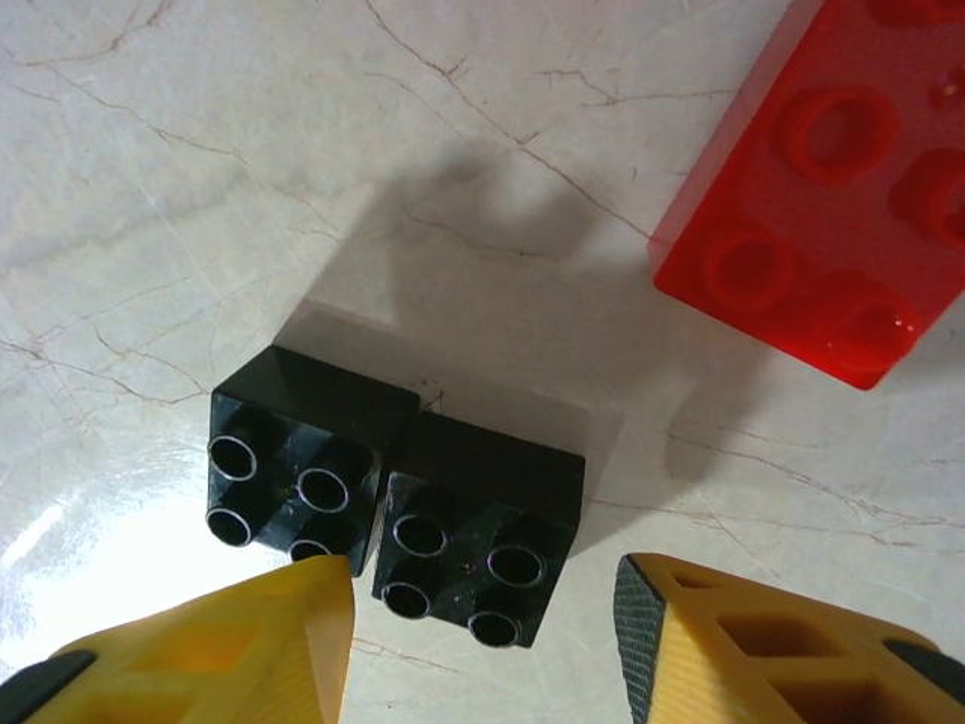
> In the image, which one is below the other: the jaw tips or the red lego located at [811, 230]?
the jaw tips
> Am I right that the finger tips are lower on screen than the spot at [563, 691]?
no
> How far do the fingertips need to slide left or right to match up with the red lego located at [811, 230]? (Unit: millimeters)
36mm to the right
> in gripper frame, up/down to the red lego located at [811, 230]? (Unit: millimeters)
57mm up
